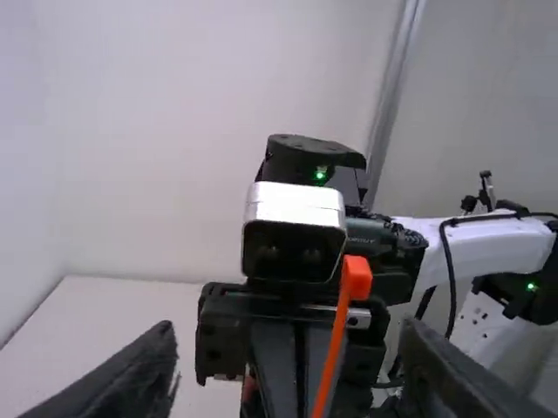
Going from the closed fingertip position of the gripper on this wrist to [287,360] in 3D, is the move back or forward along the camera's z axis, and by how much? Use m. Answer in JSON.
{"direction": "forward", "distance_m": 0.052}

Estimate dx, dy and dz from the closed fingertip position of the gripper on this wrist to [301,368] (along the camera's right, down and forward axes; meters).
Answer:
(0.006, 0.036, 0.059)

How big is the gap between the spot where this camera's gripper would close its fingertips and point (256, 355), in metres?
0.061

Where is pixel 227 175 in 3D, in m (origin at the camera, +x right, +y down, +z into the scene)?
(-0.151, -0.095, 0.880)

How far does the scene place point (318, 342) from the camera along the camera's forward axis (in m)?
0.155

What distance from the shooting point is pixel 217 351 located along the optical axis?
172mm

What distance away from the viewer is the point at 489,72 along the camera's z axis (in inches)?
32.71

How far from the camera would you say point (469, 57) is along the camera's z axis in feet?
2.663

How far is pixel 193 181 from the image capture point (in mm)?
877

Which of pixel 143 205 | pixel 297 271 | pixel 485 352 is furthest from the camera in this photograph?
pixel 143 205

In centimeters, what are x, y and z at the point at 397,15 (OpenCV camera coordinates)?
(25.2, -45.0, 77.0)

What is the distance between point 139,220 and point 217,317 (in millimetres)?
824

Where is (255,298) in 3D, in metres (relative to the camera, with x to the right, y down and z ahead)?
(-0.016, 0.044, 0.176)

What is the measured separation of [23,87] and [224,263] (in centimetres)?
61.5

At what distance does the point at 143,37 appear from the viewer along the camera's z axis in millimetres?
738

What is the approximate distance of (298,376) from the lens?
5.86 inches

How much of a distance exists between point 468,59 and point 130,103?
31.93 inches

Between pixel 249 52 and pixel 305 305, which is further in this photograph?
pixel 249 52

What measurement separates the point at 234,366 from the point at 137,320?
0.736m

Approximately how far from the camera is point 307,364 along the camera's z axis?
0.146m

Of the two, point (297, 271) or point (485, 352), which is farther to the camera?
point (485, 352)

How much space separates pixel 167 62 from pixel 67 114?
265 mm

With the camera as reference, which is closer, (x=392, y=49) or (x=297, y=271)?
(x=297, y=271)

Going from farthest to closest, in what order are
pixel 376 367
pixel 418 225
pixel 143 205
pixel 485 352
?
pixel 143 205 → pixel 485 352 → pixel 418 225 → pixel 376 367

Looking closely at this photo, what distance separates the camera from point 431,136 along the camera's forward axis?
0.880m

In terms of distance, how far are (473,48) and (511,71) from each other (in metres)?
0.122

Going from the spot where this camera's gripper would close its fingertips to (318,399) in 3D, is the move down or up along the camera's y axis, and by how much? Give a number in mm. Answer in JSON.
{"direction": "down", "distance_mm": 37}
